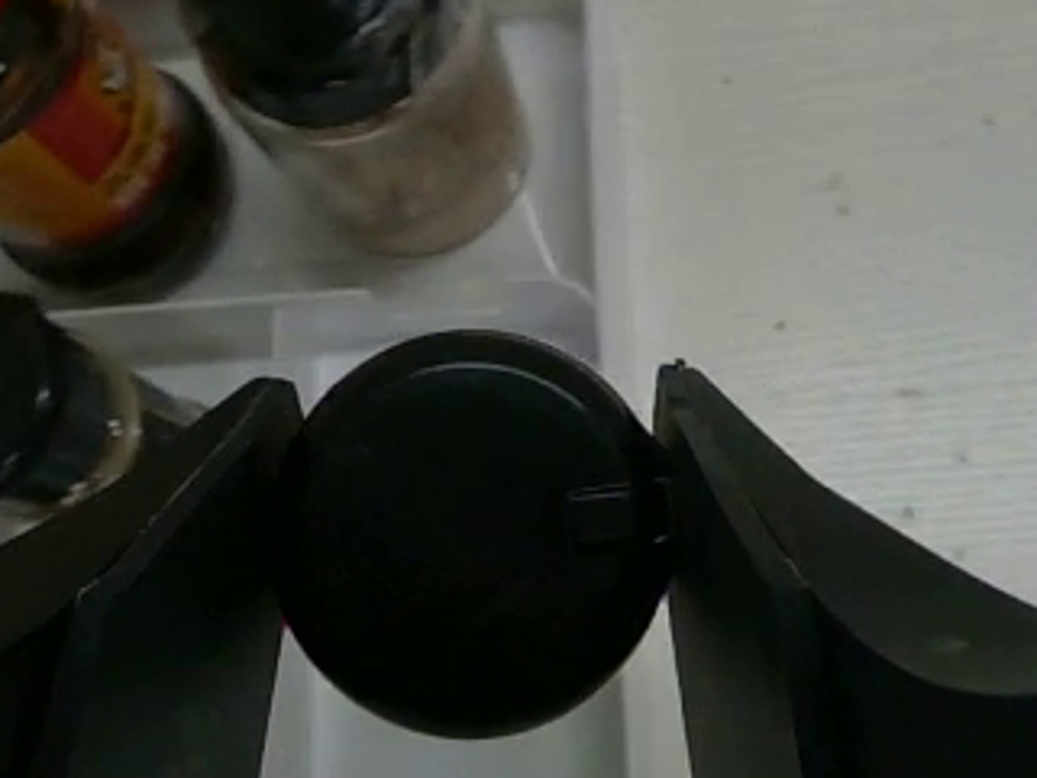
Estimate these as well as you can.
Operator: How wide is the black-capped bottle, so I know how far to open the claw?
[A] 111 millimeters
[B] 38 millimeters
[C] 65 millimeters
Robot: B
